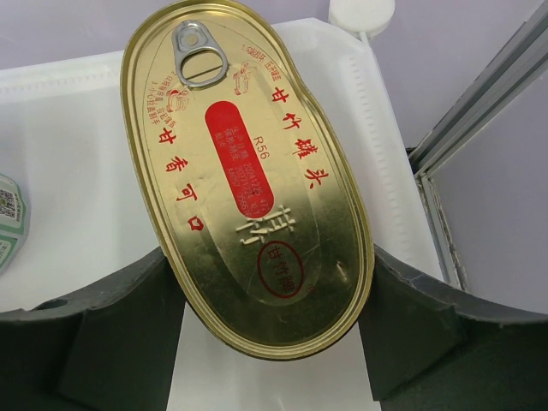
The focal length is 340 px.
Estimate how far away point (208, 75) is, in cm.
11.5
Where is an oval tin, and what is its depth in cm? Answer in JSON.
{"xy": [258, 213], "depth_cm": 11.0}
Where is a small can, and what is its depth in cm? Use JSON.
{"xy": [12, 205], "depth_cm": 15.3}
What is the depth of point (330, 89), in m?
0.174
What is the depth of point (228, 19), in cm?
11.9
